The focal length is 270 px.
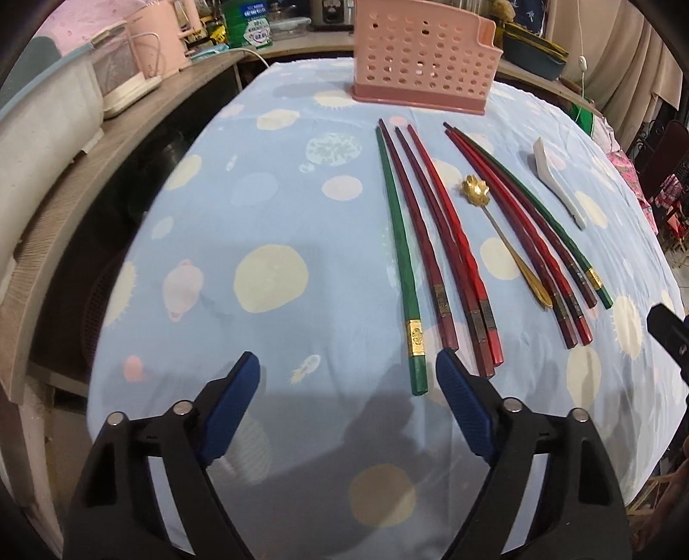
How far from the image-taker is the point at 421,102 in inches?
10.63

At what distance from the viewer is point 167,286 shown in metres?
0.15

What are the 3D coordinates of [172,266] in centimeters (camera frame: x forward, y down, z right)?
(16.2, -1.0, -12.5)

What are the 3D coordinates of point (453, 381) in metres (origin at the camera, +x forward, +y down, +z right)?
(0.092, 0.040, 0.042)

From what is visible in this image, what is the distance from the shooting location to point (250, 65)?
19.34 inches

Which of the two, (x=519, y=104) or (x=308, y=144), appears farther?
(x=519, y=104)

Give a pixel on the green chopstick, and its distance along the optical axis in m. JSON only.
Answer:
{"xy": [401, 267], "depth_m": 0.157}

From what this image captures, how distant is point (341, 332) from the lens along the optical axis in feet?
0.46

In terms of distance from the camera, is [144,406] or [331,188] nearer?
[144,406]

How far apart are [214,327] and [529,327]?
0.19 metres

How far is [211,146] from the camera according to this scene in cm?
23.5

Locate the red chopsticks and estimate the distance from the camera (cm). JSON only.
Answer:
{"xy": [462, 281], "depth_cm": 15.1}

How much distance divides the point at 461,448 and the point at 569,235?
19.9 centimetres

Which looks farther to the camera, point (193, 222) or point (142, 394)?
point (193, 222)

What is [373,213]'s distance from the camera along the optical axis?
0.18 metres

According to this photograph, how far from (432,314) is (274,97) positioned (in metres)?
0.33

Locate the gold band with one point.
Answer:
(416,337)

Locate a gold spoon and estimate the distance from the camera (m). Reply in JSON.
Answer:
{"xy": [495, 228], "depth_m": 0.174}

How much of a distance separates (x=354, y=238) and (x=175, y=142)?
0.53 meters

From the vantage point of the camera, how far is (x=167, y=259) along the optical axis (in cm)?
16.5

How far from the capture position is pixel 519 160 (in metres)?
0.22

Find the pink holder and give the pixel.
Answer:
(424, 56)
